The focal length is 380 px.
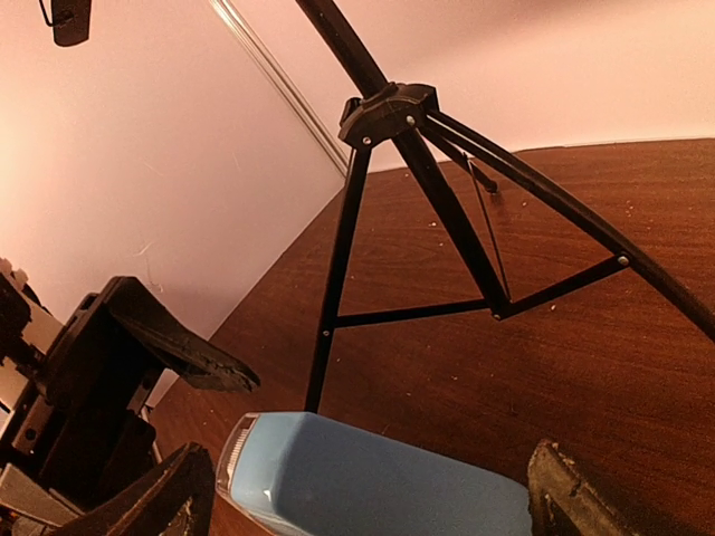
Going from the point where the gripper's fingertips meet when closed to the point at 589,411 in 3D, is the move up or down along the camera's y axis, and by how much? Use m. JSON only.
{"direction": "down", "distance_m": 0.054}

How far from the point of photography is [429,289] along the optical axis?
1.458 feet

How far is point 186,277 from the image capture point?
0.711 metres

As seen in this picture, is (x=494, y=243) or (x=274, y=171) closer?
(x=494, y=243)

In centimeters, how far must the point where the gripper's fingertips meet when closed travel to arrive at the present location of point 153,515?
5.6

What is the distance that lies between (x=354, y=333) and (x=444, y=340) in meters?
0.130

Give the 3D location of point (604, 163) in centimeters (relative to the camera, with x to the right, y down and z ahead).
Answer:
(31.3, -13.2, 41.0)

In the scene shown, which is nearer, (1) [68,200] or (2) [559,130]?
(2) [559,130]

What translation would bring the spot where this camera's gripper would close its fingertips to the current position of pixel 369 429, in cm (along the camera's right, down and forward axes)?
(0.4, 10.3, 25.1)

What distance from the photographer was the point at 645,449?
187 millimetres

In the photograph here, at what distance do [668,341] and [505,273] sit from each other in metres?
0.193

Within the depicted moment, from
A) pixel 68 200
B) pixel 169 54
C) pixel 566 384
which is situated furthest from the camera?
pixel 169 54

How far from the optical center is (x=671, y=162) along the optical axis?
0.337 meters

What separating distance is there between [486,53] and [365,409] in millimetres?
510

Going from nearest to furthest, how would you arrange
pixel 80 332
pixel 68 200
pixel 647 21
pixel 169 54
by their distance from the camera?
1. pixel 80 332
2. pixel 647 21
3. pixel 68 200
4. pixel 169 54

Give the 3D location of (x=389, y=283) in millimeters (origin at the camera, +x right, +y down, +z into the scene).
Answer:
(35, 23, 501)

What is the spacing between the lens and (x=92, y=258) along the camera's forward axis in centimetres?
58.9

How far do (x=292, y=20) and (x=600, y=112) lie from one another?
595 millimetres

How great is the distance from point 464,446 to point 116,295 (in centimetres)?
26.9

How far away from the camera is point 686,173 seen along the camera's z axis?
0.312m

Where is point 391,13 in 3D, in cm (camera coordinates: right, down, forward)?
(4.7, -41.1, 52.5)

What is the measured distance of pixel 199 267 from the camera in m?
0.729

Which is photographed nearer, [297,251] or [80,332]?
[80,332]

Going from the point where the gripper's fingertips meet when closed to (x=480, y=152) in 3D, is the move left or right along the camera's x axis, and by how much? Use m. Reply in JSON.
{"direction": "right", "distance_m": 0.065}

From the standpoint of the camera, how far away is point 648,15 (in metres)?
0.289

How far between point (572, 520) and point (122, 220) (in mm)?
771

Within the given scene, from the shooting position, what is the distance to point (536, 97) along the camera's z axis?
1.600 feet
